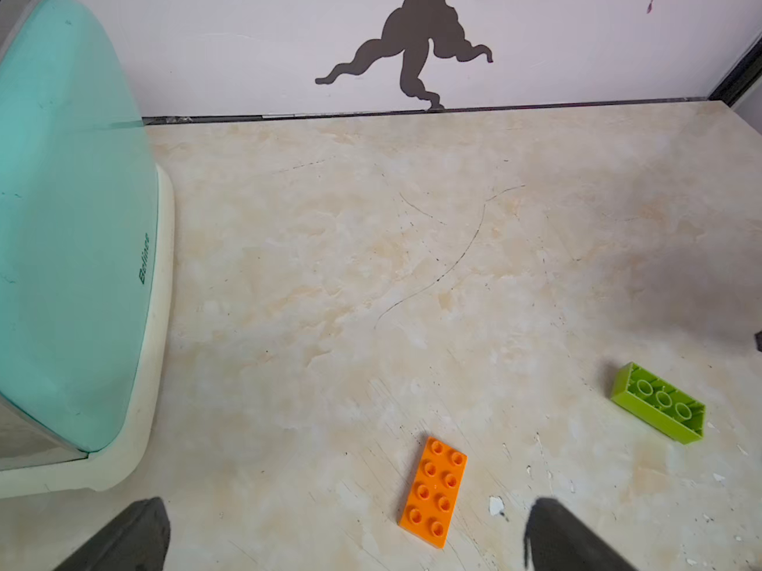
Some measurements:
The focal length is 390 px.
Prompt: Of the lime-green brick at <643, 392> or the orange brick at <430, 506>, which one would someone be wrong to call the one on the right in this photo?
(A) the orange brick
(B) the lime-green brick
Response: A

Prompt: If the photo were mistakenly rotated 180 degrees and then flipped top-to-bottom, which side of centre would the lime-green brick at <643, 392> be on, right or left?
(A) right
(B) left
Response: B

